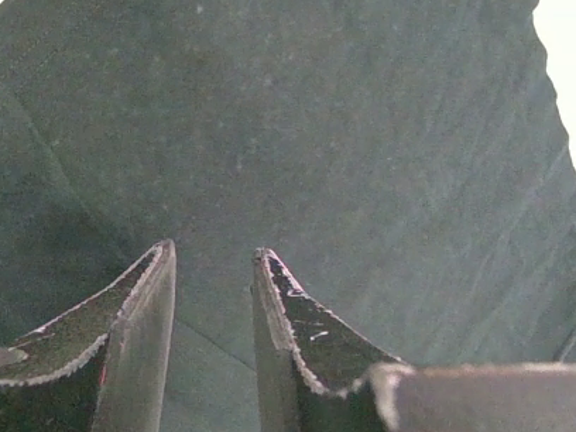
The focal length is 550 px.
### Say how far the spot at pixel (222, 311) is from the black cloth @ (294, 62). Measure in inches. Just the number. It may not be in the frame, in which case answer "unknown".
4.6

